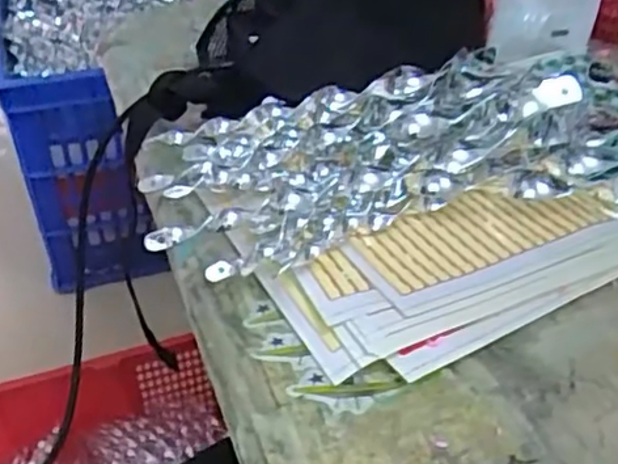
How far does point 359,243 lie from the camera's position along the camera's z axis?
47.4 centimetres

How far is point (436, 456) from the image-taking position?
361 millimetres

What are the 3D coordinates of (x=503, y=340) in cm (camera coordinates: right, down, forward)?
(10.6, 5.9, 41.7)

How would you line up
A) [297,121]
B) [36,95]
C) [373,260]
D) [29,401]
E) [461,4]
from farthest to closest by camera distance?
[36,95], [29,401], [461,4], [297,121], [373,260]

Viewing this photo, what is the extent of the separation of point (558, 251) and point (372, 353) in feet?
0.462

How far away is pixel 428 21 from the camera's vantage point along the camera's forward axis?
2.475 feet

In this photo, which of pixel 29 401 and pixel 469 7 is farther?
pixel 29 401

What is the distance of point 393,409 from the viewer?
384mm

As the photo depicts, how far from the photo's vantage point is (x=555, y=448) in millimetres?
363

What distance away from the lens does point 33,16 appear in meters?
1.484

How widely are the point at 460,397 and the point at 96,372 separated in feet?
2.481

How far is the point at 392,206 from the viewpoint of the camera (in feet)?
1.580

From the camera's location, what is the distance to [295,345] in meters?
0.416

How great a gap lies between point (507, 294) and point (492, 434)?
0.306 feet

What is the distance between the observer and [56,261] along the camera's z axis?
54.28 inches

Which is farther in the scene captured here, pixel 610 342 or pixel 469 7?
pixel 469 7

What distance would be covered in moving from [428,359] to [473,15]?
18.19 inches

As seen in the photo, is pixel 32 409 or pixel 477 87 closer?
pixel 477 87

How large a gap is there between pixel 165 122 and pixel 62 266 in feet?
2.928

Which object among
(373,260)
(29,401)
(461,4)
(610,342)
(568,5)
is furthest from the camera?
(29,401)

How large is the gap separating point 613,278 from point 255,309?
21.4 cm

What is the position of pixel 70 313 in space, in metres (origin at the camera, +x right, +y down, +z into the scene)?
(-0.830, 0.285, 2.698)

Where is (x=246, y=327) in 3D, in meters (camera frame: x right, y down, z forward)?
(-0.034, 0.053, 0.427)
